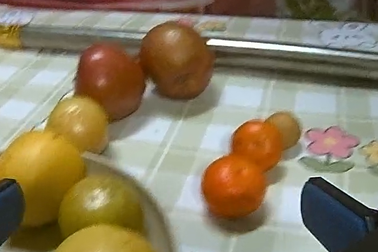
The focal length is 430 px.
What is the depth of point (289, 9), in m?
0.72
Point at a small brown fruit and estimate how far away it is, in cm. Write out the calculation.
Location: (284, 128)
Endpoints: (276, 112), (297, 143)
Span in pixels = √((297 − 276)² + (143 − 112)²) = 37 px
Real span ≈ 2.7 cm
Depth = focal length × real span ÷ span in pixels = 430 × 2.7 ÷ 37 = 31.4 cm
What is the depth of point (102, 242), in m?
0.17
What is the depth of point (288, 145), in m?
0.29
